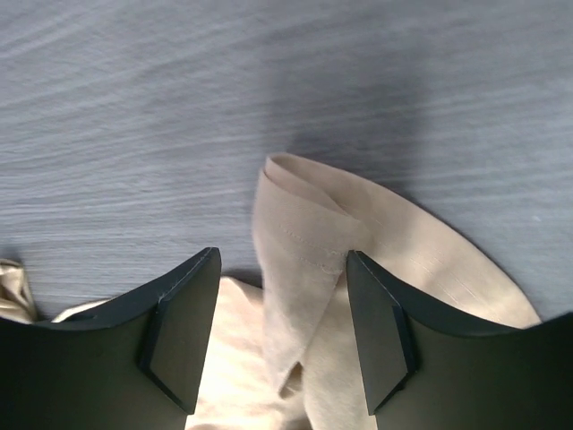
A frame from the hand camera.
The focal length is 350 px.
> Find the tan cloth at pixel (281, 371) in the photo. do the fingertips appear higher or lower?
higher
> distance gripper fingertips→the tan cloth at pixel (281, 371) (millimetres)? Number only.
57
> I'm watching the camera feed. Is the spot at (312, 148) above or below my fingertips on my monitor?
above
